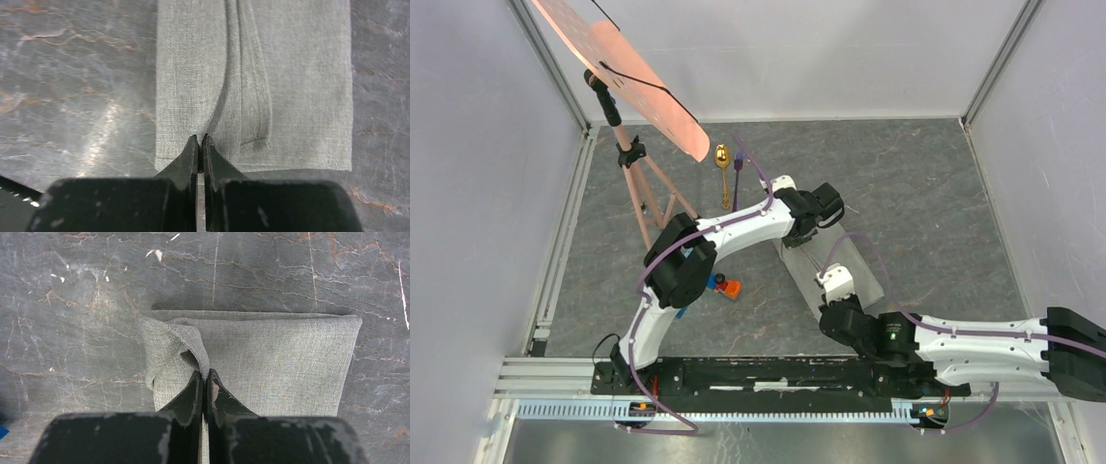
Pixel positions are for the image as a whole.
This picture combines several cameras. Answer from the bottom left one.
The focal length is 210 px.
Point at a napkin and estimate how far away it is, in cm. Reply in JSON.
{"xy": [285, 357], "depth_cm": 19.2}
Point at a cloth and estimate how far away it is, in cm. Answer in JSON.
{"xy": [205, 375], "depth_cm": 12.9}
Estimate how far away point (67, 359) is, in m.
0.171
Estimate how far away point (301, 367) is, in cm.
19.7
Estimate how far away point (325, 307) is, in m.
0.184
